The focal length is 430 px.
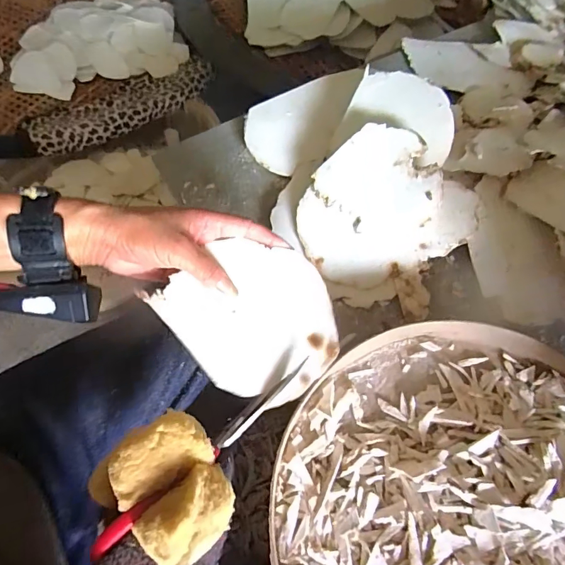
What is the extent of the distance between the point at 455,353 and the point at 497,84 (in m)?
0.395

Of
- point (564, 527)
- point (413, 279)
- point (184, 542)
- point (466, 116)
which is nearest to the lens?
point (184, 542)

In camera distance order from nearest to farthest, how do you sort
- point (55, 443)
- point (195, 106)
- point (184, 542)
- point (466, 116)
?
point (184, 542), point (55, 443), point (466, 116), point (195, 106)

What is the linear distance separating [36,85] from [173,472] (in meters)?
1.050

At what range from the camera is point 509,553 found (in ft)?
1.019

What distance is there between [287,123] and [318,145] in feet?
0.183

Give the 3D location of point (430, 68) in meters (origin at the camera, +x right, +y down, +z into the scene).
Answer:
(0.213, -0.309, 0.621)

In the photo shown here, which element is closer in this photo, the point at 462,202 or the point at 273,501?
the point at 273,501

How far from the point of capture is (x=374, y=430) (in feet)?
1.222

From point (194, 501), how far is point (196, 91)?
0.945m

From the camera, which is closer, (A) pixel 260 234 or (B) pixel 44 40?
(A) pixel 260 234

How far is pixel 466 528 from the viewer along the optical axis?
32.2 cm

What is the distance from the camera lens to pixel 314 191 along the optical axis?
18.37 inches

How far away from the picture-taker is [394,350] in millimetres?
406

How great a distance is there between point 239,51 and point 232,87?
8.7 cm

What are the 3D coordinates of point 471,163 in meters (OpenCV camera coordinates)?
(0.208, -0.130, 0.473)

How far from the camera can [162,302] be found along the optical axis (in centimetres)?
33.8

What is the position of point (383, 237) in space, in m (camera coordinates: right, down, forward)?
(0.104, -0.046, 0.442)

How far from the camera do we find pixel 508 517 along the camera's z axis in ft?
1.041

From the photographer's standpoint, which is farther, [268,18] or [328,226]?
[268,18]

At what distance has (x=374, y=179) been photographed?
45.4 centimetres

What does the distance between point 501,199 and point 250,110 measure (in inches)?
12.36

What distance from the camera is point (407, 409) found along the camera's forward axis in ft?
1.244
